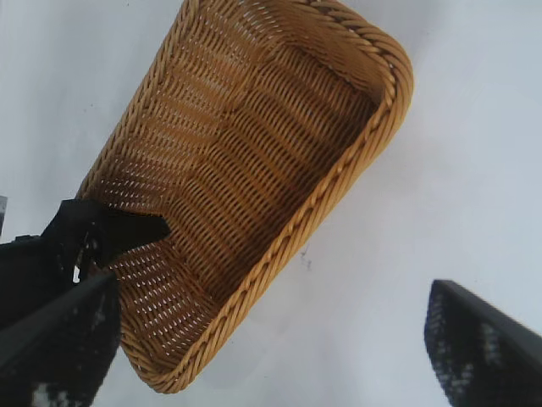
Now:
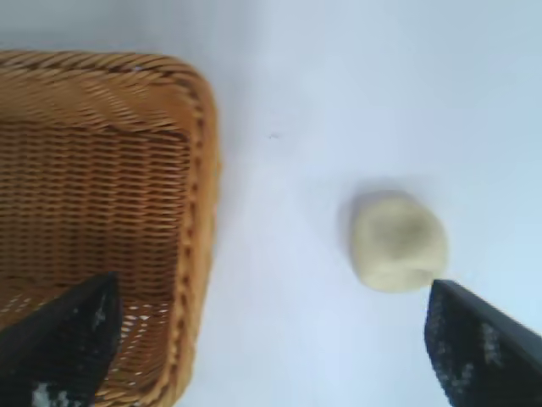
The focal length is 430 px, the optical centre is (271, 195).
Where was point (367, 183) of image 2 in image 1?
out of view
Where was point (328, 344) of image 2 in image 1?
out of view
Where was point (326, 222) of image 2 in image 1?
out of view
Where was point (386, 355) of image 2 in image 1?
out of view
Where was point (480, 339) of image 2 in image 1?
on the gripper
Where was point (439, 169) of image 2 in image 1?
out of view
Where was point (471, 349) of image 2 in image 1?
on the gripper
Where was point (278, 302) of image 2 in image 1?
out of view
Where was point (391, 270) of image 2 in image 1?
out of view
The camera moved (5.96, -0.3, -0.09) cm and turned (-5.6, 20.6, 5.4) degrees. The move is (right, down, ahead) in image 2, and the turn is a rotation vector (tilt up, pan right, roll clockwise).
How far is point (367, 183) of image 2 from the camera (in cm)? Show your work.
Same point in image 1: out of view, so can't triangulate
Depth ≈ 28.8 cm
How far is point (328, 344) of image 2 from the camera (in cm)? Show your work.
Same point in image 1: out of view, so can't triangulate
Depth ≈ 29.8 cm
